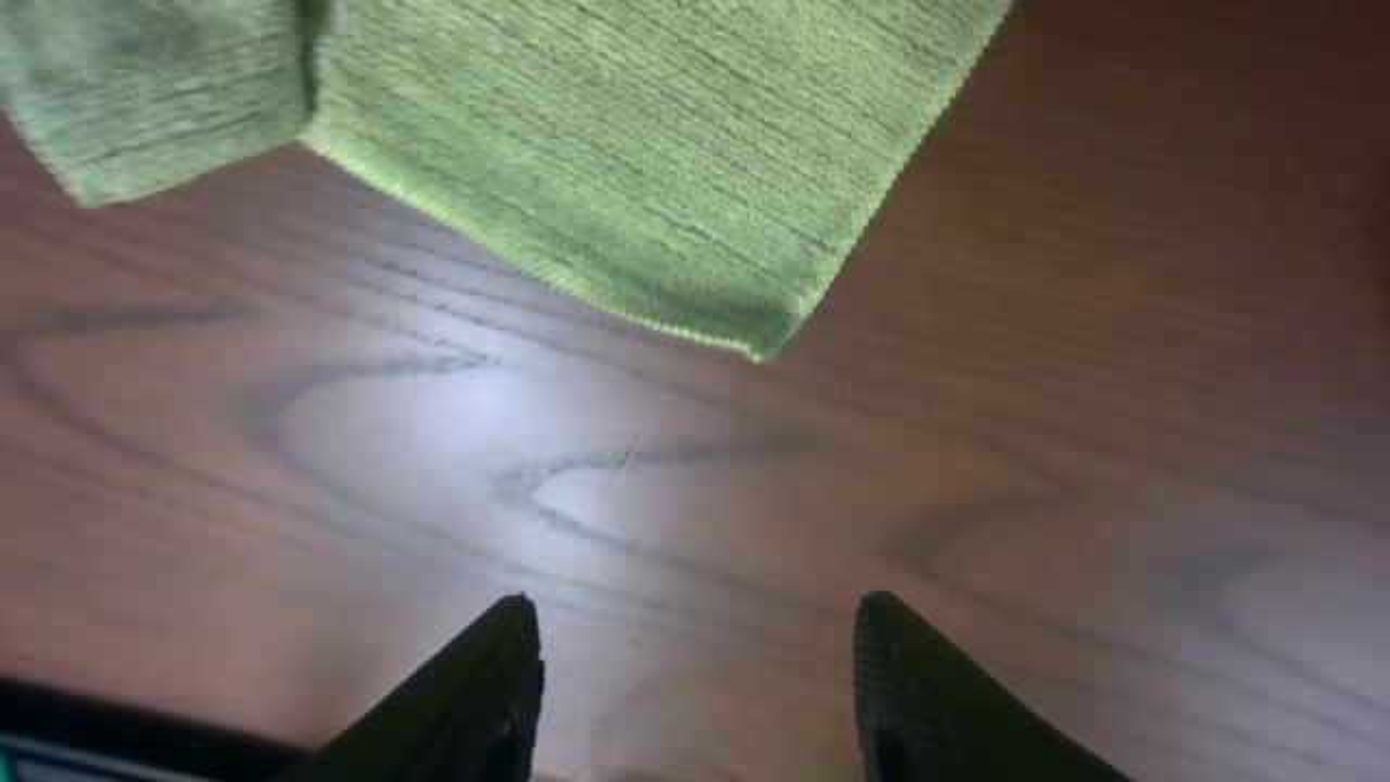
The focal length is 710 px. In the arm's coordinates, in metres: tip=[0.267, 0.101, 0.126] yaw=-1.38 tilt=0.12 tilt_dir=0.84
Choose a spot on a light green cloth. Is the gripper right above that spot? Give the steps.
Light green cloth: at (659, 144)
Spot straight below the gripper: (722, 355)
Offset right in the image ≈ -0.018 m
Offset up in the image ≈ 0.065 m
Image right, in the arm's axes = (cos(yaw), sin(yaw)) = (cos(-1.38), sin(-1.38)) = (0.190, -0.982)
Image up, in the arm's axes = (-sin(yaw), cos(yaw)) = (0.982, 0.190)
Move = offset right × image right + offset up × image up = -0.018 × (0.190, -0.982) + 0.065 × (0.982, 0.190) = (0.060, 0.030) m
Goal = tip + move = (0.267, 0.101) + (0.060, 0.030) = (0.327, 0.131) m
Length of the move = √(0.060² + 0.030²) = 0.067 m
Lined up (within 0.02 m)? 0.067 ≥ 0.02, so no
